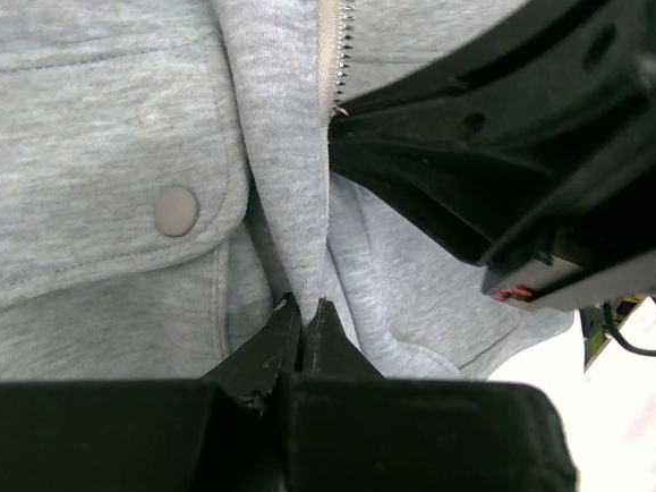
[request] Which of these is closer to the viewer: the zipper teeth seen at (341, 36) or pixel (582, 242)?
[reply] pixel (582, 242)
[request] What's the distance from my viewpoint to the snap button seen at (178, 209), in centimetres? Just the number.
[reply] 14.3
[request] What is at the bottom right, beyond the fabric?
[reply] There is a plain white surface there.
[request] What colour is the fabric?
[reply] Light grey
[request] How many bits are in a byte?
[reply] Eight bits
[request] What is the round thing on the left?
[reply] It is a snap button on a fabric flap.
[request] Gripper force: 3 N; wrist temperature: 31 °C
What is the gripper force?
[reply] The gripper force is 3 N.
